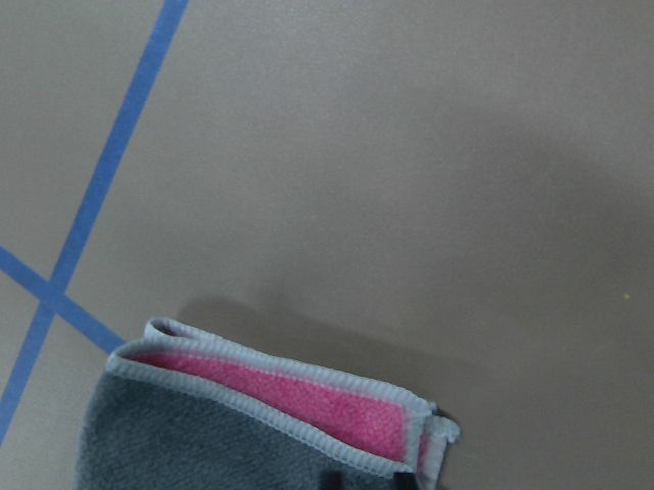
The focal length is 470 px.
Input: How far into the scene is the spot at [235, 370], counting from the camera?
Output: It's 16.5 centimeters away.
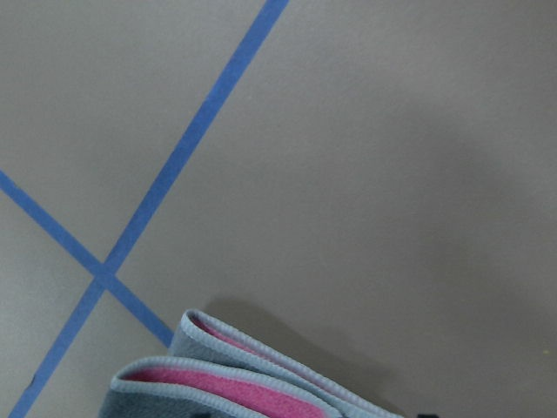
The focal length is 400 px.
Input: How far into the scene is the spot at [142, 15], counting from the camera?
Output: It's 21.8 centimeters away.
